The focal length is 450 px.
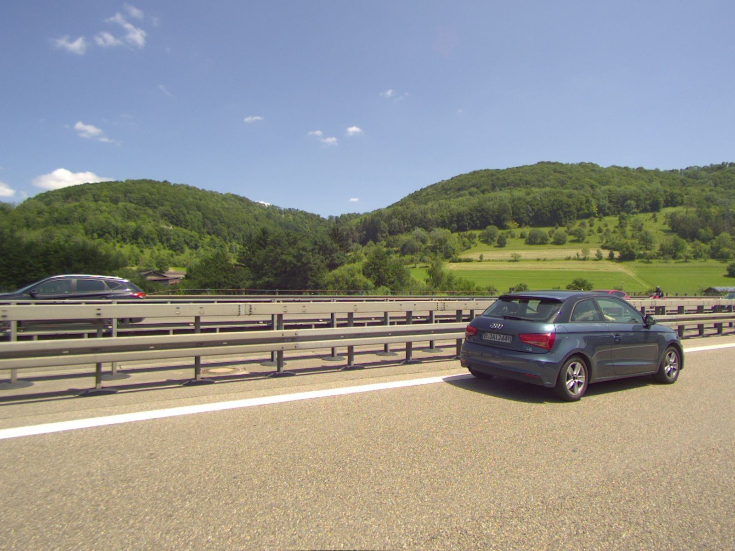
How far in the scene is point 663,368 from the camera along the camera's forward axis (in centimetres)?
731

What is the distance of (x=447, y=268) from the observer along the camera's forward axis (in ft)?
234

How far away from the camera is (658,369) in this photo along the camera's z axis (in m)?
7.30

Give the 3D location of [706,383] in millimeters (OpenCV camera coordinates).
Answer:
(5202, 1594, 7259)

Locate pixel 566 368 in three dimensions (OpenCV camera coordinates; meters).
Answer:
(2.58, 1.15, 6.02)

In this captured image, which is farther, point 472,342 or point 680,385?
point 680,385

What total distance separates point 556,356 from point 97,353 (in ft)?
19.1

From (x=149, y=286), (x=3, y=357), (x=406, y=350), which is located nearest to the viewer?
(x=3, y=357)

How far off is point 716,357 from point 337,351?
7955mm

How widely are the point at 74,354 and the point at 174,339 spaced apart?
3.91ft

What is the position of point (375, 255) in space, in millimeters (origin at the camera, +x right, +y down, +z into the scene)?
(1325, -3079, 74232)

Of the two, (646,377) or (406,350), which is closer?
(646,377)

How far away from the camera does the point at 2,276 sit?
14.3 meters

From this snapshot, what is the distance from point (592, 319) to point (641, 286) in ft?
184

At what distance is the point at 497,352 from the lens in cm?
588

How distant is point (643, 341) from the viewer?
7.19 metres

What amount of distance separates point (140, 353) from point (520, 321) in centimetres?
498

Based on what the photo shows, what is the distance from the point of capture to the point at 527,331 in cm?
577

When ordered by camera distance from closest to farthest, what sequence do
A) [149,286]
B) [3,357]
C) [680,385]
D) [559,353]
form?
[3,357], [559,353], [680,385], [149,286]

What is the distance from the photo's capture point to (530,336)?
580 centimetres

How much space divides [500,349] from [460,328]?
0.67 m

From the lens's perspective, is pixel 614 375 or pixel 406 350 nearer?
pixel 614 375

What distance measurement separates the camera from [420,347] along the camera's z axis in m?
10.6
